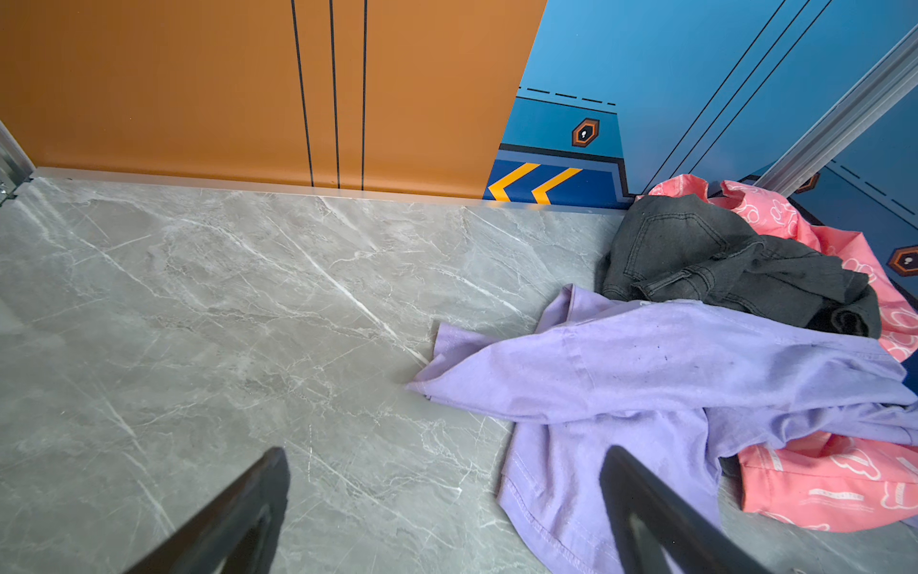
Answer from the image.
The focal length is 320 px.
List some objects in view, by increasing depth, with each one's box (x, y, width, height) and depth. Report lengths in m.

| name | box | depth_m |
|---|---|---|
| lavender cloth garment | [408, 286, 510, 288] | 0.300 |
| black denim garment | [597, 196, 284, 142] | 0.460 |

